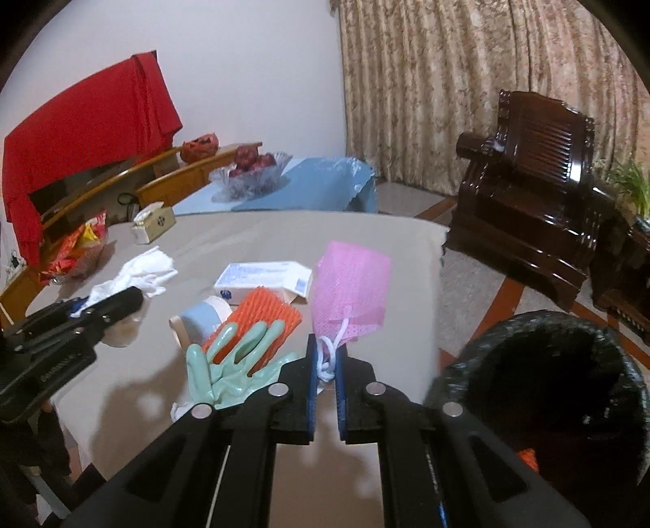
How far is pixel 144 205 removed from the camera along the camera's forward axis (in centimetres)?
105.4

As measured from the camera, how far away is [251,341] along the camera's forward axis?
235mm

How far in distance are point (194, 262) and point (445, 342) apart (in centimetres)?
82.0

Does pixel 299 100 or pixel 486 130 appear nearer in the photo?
pixel 486 130

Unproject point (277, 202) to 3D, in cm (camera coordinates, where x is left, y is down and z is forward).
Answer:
(12.3, -19.4, 61.7)

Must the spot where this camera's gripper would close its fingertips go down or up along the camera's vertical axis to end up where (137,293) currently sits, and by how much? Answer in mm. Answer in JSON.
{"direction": "up", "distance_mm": 25}

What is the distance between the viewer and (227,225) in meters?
0.547

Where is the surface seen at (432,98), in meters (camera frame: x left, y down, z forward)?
(-0.873, -1.452, 1.499)

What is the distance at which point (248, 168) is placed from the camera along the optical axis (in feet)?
2.179

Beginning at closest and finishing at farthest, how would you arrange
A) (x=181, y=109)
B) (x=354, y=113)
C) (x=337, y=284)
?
1. (x=337, y=284)
2. (x=181, y=109)
3. (x=354, y=113)

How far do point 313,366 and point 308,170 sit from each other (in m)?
0.872

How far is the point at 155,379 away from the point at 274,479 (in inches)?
7.43

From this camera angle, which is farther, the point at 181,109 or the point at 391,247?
the point at 181,109

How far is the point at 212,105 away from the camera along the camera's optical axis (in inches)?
53.24

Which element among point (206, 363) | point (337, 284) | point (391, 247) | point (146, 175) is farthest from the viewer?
point (146, 175)

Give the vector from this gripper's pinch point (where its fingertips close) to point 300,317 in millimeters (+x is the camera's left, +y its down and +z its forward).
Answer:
(29, 11, 159)

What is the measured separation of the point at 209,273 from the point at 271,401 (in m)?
0.375

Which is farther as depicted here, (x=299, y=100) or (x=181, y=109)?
(x=299, y=100)

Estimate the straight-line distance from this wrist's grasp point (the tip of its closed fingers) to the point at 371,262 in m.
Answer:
0.050

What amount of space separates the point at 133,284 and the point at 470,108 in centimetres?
214.8

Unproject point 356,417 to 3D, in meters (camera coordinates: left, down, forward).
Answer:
(-0.009, 0.043, 0.068)

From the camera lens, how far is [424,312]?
28.6 cm

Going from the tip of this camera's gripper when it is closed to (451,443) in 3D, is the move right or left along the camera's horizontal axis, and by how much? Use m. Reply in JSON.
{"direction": "right", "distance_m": 0.033}

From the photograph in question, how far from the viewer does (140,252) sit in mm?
517

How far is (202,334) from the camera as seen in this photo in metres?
0.251

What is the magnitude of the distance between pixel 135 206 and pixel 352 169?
1.329 meters

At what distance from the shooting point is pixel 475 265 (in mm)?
1110
